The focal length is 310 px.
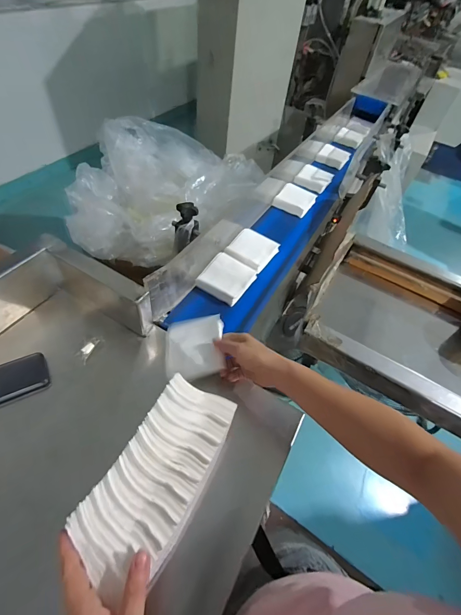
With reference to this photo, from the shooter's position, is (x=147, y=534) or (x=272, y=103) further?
(x=272, y=103)

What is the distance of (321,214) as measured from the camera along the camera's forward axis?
86.3cm

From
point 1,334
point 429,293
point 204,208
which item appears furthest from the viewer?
point 204,208

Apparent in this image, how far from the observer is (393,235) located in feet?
5.667

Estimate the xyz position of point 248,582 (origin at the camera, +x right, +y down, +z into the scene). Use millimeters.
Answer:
(32, 452, 551)

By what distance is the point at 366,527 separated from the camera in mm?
1202

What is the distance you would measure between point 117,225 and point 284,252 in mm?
535

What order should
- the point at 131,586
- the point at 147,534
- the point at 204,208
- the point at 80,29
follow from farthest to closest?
the point at 80,29
the point at 204,208
the point at 147,534
the point at 131,586

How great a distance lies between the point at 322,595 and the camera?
1.179ft

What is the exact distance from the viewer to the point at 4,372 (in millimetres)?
477

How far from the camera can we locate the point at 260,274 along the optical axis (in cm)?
67.1

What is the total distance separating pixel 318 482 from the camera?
4.215ft

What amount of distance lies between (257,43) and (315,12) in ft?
2.838

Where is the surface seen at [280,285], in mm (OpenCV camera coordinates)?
(109, -52, 667)

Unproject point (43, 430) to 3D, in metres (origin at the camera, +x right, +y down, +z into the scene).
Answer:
(-0.261, 0.169, 0.450)

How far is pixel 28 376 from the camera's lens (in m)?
0.483

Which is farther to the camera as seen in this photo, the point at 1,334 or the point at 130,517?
the point at 1,334

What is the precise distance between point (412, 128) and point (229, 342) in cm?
236.5

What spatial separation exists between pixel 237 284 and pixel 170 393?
0.924 ft

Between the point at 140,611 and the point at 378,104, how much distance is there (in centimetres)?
149.2

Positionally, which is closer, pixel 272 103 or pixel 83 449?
pixel 83 449

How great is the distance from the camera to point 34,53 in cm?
187.0

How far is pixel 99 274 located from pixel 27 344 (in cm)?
17.3
